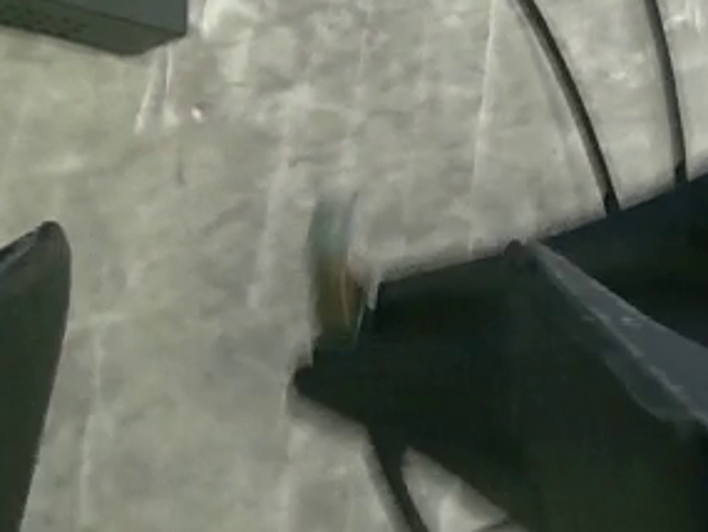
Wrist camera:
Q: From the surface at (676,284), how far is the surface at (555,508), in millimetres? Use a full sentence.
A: The surface at (676,284) and the surface at (555,508) sit about 55 millimetres from each other.
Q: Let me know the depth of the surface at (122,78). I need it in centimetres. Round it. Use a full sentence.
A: The surface at (122,78) appears at a camera distance of 26 centimetres.
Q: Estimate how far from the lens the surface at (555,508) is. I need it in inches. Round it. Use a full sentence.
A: From where the picture was taken, the surface at (555,508) is about 5 inches away.
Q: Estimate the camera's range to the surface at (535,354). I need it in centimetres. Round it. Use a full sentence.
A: From the viewpoint of this photo, the surface at (535,354) is 14 centimetres away.
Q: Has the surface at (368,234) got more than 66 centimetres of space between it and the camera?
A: No.
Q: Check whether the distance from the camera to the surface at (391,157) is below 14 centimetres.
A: No.
